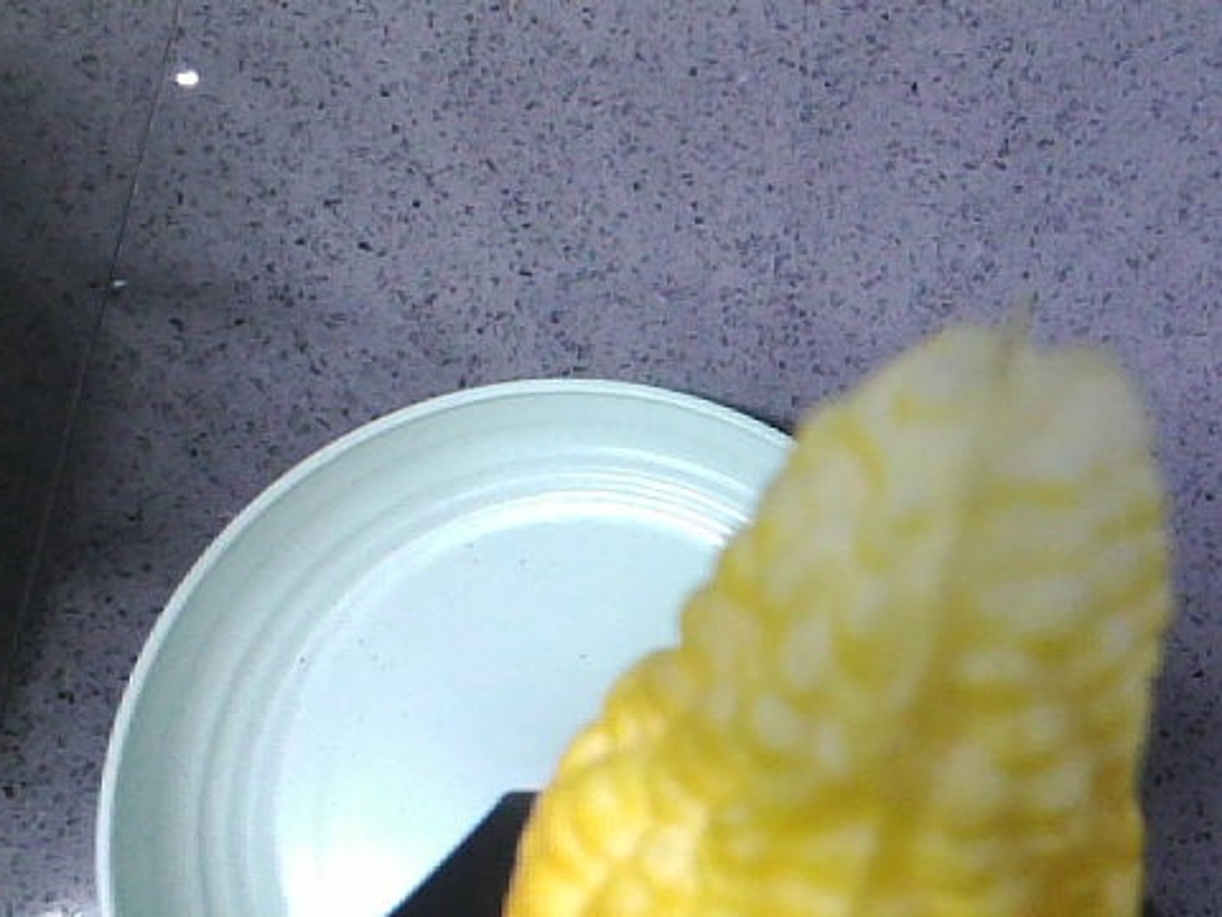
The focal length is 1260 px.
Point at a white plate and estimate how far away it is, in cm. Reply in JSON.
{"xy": [390, 643], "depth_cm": 30.0}
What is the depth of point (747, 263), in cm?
33.4
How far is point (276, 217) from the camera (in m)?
0.328
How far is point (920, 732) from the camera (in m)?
0.069
